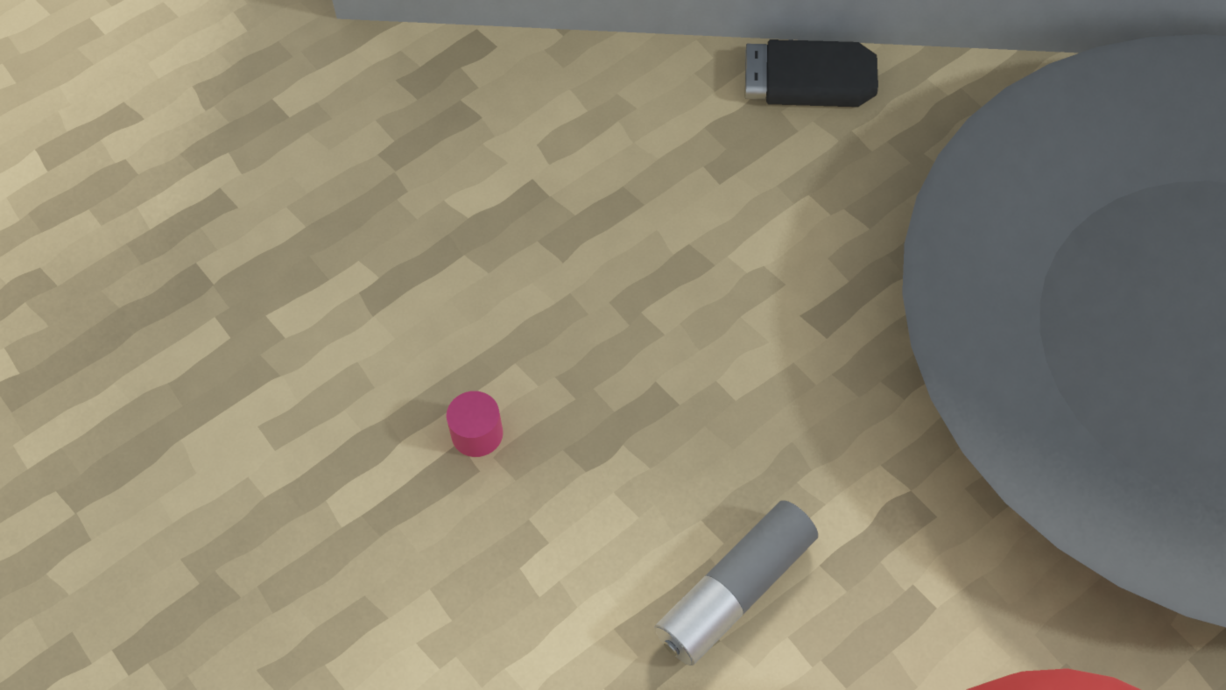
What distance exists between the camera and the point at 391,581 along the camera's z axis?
0.409 metres

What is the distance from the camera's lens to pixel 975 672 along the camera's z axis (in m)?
0.392

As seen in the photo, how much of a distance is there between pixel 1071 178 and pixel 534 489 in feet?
0.630

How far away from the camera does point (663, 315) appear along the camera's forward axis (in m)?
0.450

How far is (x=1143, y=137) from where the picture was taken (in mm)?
468

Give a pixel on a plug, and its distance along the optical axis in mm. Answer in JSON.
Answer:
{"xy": [811, 73], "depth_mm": 486}

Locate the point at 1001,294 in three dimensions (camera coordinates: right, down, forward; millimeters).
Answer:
(114, -15, 441)

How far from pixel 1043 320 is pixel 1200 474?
0.204ft

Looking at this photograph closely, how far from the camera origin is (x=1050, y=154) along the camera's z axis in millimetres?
461

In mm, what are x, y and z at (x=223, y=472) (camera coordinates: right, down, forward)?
(-111, 36, 427)

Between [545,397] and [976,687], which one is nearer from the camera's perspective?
[976,687]

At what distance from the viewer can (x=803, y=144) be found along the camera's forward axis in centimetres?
48.2

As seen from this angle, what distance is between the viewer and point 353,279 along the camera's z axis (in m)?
0.459

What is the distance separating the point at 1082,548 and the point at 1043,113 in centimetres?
14.7

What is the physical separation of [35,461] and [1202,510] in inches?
12.92

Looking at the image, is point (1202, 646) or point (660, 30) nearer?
point (1202, 646)

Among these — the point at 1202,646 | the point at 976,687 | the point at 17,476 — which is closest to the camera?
the point at 976,687

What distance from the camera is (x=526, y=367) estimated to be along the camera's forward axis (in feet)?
1.451
